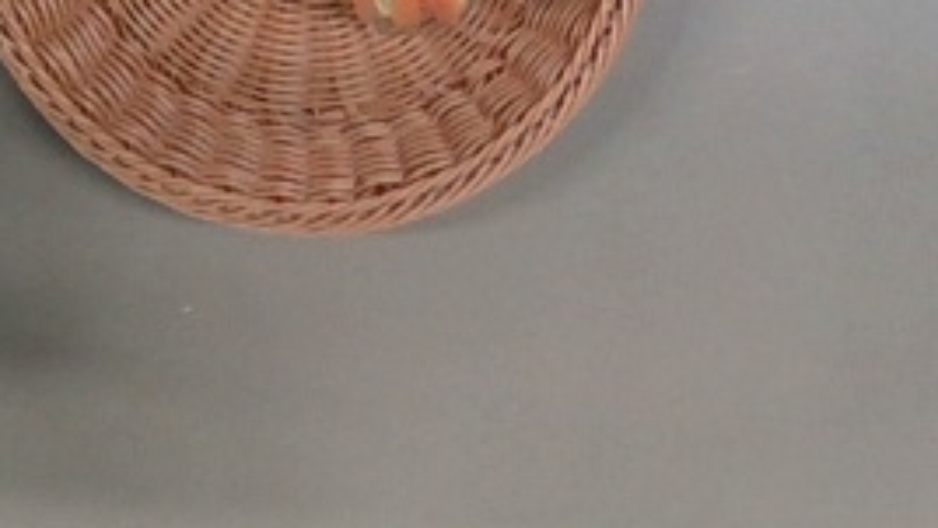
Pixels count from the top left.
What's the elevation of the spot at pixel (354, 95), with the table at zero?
0.017 metres
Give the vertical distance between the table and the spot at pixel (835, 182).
0.000 metres
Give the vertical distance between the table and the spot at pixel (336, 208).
0.055 metres
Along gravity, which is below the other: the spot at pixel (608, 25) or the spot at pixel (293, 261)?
The spot at pixel (293, 261)
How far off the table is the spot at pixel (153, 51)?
0.020 metres
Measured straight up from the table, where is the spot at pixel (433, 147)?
0.039 metres
